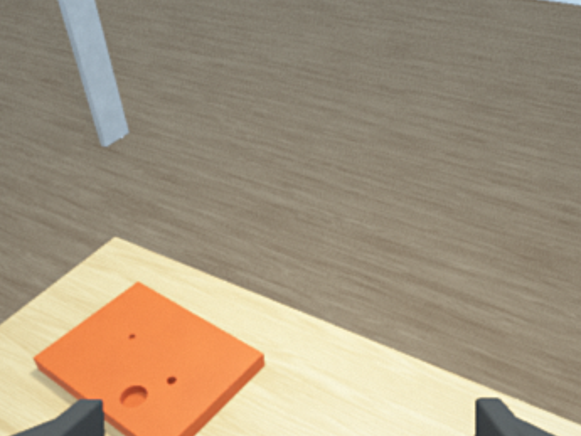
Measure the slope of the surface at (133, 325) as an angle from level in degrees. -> 0
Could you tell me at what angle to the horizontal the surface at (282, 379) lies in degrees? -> 0
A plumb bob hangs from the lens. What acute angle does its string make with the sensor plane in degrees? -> 37
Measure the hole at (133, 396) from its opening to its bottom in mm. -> 11
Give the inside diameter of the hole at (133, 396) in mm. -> 26
